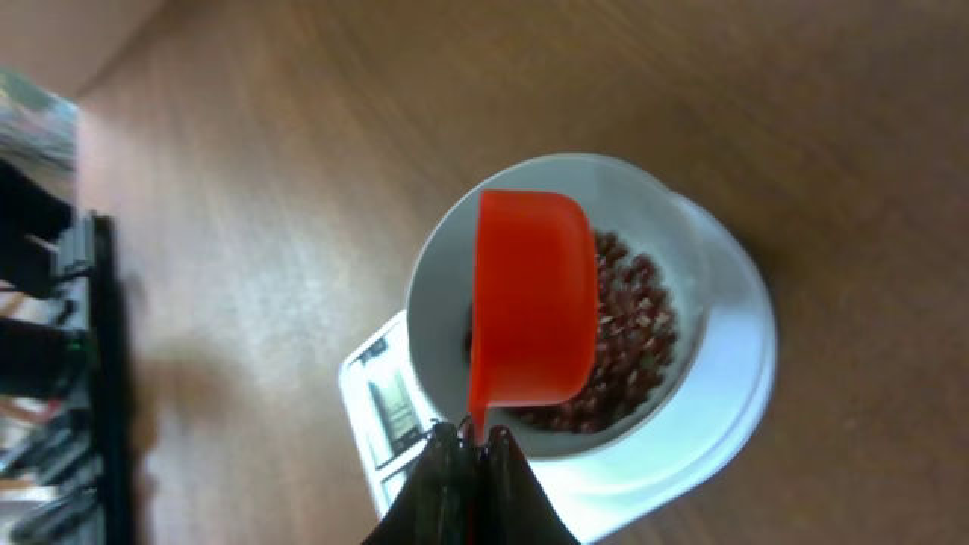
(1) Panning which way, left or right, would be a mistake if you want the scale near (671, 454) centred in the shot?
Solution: left
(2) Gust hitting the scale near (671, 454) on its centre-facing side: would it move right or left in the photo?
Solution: right
